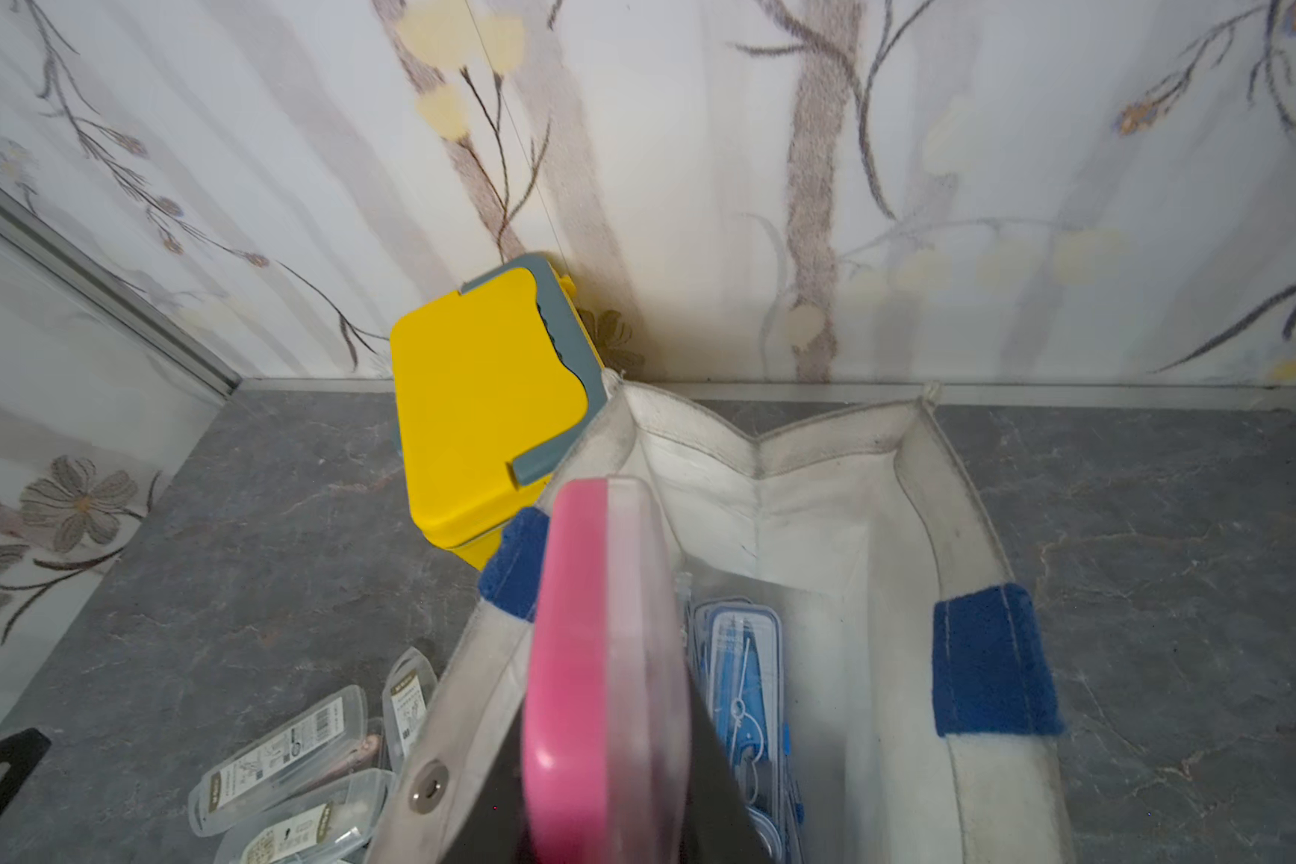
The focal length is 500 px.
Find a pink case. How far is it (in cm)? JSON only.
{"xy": [605, 703], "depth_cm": 6.0}
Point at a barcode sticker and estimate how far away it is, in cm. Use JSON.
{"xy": [307, 735], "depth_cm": 39.1}
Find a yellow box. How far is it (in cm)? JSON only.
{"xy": [491, 352], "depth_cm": 40.1}
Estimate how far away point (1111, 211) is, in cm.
30.5
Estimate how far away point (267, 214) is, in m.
0.495
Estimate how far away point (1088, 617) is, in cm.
32.2
